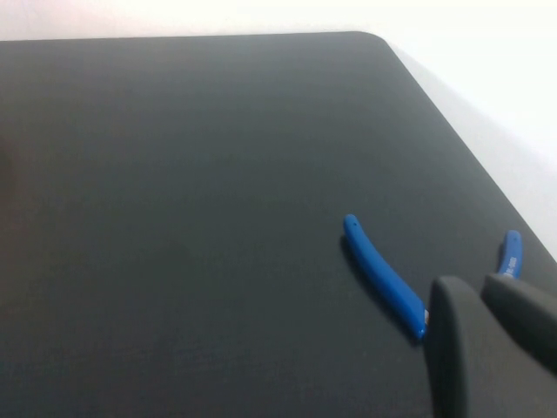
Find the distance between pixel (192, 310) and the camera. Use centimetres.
24.9 cm
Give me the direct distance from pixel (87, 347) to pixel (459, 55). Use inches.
17.8 in
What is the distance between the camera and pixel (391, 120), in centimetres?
40.2 cm
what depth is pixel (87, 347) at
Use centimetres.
23.0 cm
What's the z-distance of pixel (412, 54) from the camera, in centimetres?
53.1 cm
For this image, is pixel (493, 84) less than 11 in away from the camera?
nope
